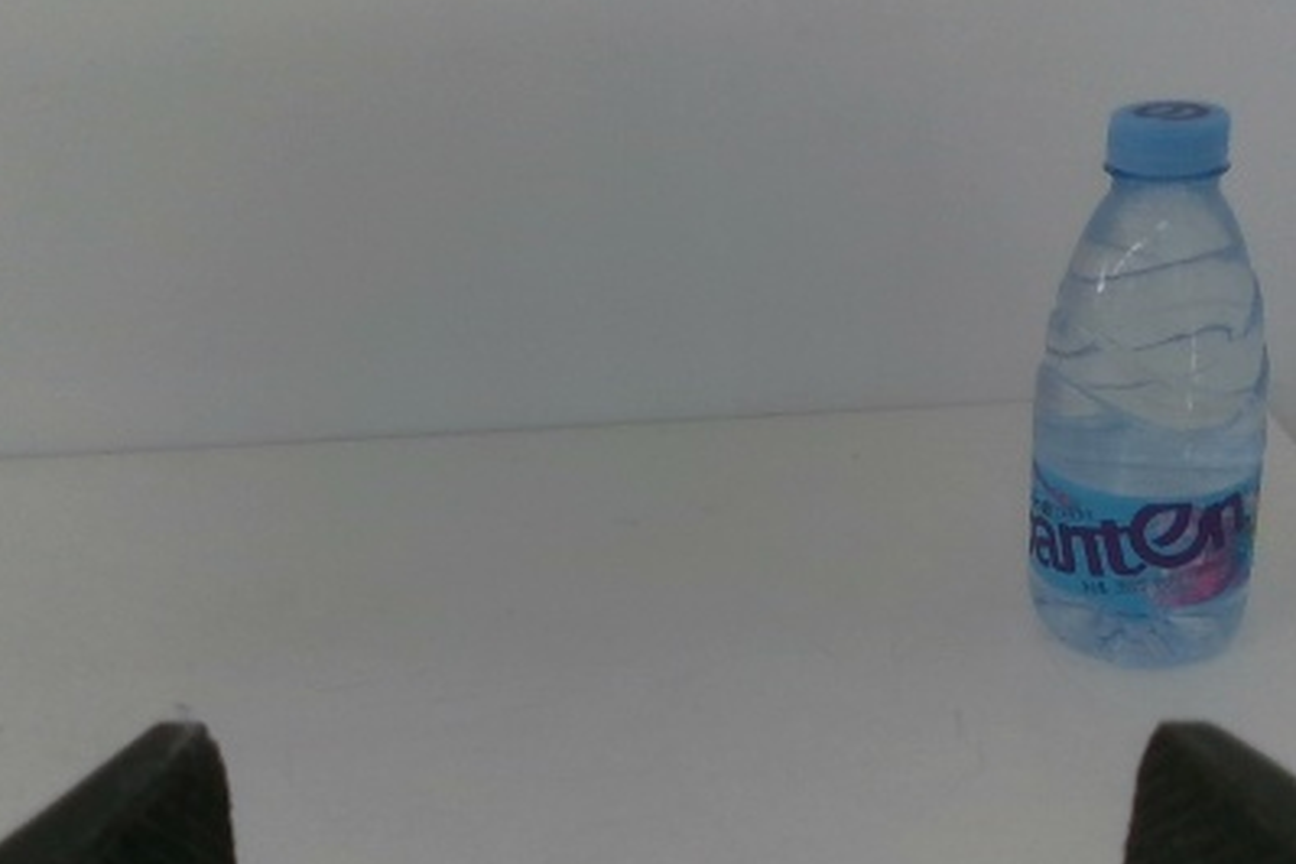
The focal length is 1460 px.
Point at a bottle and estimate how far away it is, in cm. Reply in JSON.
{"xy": [1154, 365], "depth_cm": 41.5}
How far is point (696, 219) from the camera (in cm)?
59.9
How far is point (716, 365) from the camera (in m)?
0.627
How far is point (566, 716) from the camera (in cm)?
45.1
